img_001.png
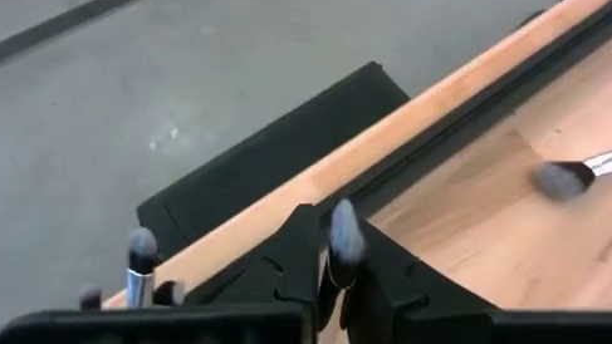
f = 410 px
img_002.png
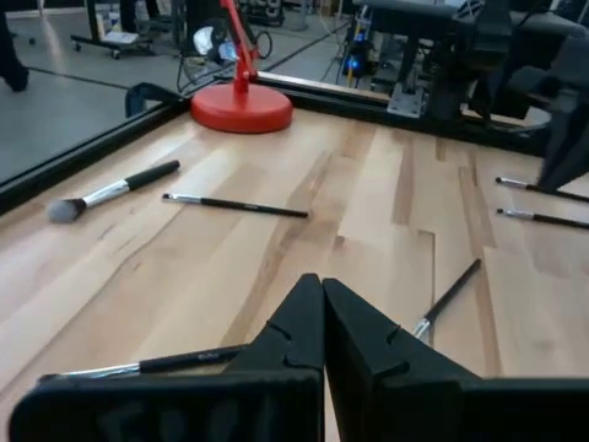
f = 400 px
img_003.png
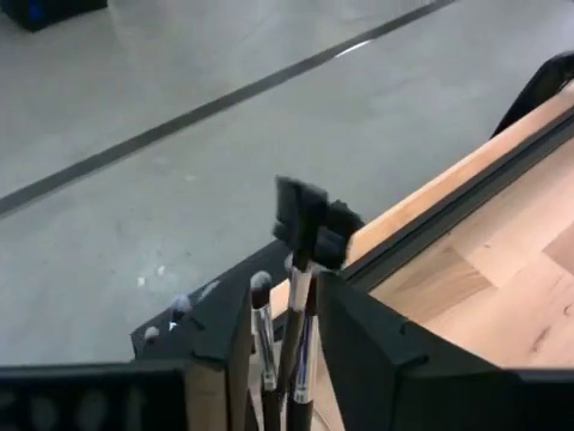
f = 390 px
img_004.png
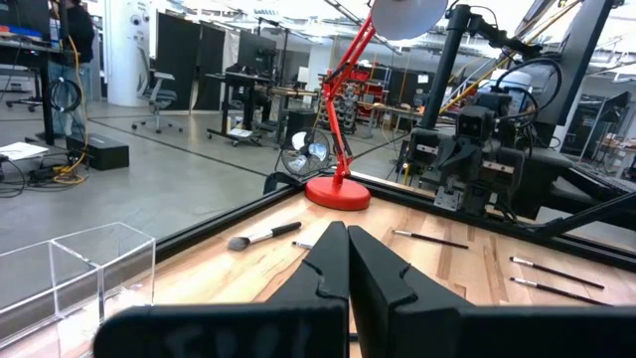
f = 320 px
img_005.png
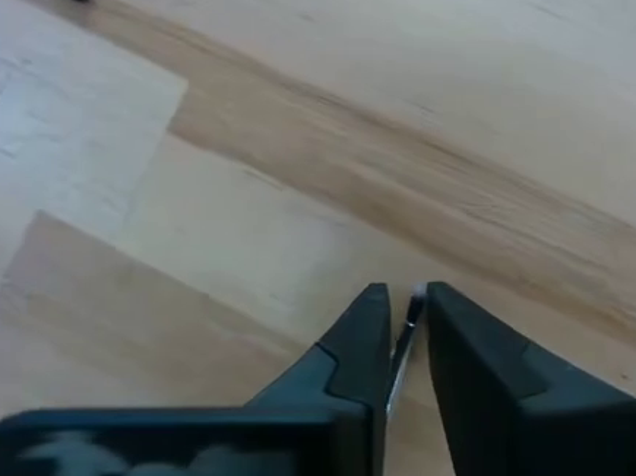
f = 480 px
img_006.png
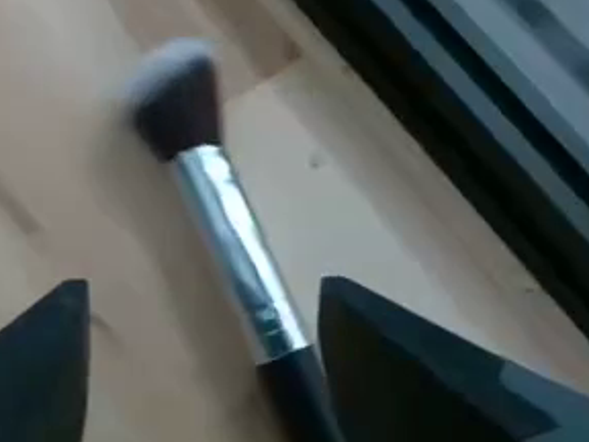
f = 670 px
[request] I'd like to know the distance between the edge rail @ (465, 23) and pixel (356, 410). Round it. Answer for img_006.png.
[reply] 0.11 meters
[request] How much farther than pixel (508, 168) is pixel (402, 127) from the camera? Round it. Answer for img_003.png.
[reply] 1.28 meters
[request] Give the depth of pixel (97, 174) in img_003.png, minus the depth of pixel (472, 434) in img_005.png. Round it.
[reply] 1.30 meters
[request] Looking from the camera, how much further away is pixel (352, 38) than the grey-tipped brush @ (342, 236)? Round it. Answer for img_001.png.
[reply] 1.23 meters
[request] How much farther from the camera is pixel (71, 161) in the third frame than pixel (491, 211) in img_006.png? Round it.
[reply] 1.23 meters
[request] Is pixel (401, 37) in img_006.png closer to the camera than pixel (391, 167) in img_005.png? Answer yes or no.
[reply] no
